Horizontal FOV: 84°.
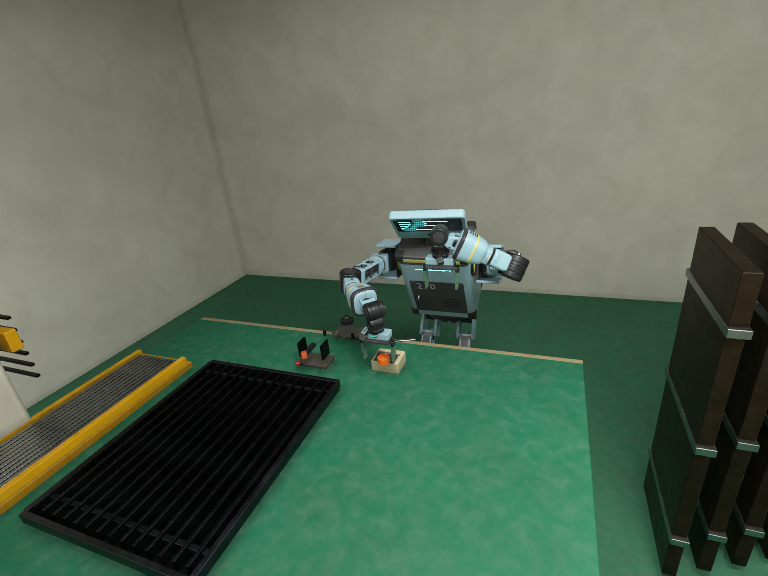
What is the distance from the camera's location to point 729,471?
1477 mm

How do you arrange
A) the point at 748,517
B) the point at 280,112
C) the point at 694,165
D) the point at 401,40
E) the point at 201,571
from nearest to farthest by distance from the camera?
1. the point at 201,571
2. the point at 748,517
3. the point at 694,165
4. the point at 401,40
5. the point at 280,112

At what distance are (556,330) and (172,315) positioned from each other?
12.241ft

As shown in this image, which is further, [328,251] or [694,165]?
[328,251]

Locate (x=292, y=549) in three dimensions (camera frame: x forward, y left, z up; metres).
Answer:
(1.080, 0.233, -0.667)

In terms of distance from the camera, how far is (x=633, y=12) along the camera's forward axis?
10.041 feet

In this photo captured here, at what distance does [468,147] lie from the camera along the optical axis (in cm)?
384.0

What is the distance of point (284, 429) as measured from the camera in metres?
1.440

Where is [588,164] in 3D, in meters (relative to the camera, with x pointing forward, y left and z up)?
(3.559, -1.718, 1.038)

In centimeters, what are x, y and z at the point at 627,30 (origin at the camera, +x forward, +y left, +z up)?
(311.3, -179.0, 189.3)

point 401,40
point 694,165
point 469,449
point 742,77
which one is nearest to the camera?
point 469,449

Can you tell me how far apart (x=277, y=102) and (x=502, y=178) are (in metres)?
2.384

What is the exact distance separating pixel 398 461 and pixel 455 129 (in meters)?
3.240

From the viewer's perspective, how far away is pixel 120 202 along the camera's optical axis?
12.418 ft

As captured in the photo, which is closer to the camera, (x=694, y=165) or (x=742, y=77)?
(x=742, y=77)

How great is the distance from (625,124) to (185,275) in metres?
4.352

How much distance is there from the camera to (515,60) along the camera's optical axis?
3.437 meters

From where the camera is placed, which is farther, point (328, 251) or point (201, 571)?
point (328, 251)

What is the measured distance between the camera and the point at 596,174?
3568 millimetres

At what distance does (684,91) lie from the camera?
3.142 m

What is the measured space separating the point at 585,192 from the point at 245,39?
3531mm

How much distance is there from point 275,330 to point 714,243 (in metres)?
1.848

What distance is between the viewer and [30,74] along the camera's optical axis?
3080mm
